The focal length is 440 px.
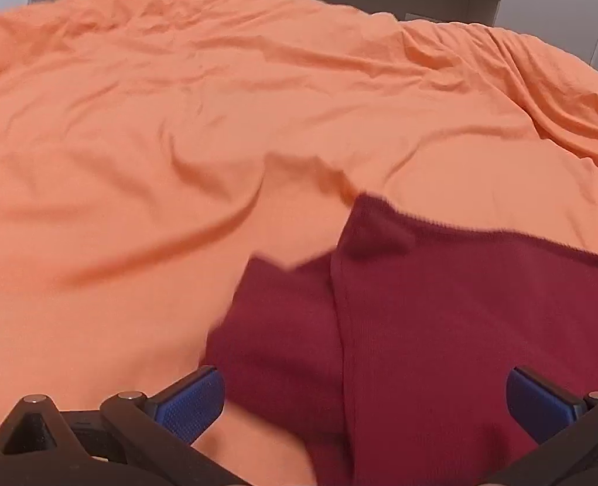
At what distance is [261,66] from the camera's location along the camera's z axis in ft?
2.335

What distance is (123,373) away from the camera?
0.181 metres

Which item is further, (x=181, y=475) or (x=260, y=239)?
(x=260, y=239)

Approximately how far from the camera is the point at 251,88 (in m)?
0.626

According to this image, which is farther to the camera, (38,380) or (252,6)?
(252,6)

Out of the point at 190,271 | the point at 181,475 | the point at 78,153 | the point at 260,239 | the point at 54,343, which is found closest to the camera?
the point at 181,475

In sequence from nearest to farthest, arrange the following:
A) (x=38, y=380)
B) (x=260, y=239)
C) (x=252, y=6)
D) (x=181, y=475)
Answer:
(x=181, y=475)
(x=38, y=380)
(x=260, y=239)
(x=252, y=6)

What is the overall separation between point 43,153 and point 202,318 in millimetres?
290

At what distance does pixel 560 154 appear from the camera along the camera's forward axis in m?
0.617

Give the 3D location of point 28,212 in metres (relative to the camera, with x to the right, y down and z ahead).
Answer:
(-0.230, -0.028, 0.319)

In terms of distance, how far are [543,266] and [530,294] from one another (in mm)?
47

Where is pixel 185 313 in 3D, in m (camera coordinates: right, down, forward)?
(-0.070, 0.042, 0.258)

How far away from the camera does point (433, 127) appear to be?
570mm

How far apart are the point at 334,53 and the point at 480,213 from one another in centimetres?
50.0

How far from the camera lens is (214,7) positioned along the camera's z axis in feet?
3.115

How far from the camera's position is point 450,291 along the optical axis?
11.33 inches

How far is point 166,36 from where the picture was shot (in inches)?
33.89

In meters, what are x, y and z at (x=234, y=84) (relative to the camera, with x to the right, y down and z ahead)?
(-0.103, -0.239, 0.633)

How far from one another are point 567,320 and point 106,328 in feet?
0.975

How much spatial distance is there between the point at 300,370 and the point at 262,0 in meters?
1.015

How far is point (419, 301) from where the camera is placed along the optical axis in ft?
0.911

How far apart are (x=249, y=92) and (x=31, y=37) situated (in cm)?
47.9
